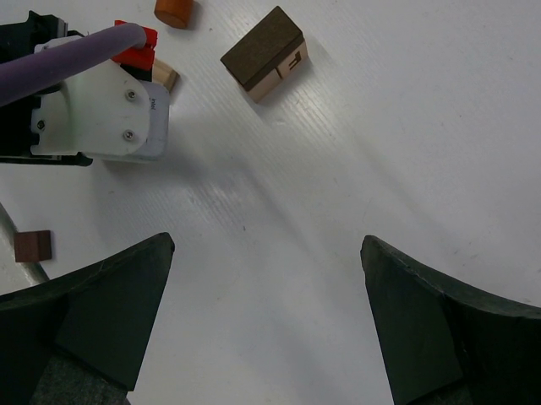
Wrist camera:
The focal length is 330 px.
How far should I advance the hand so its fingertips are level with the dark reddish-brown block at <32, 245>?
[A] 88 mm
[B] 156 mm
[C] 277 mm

A

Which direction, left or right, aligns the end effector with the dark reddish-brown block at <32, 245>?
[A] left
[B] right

A

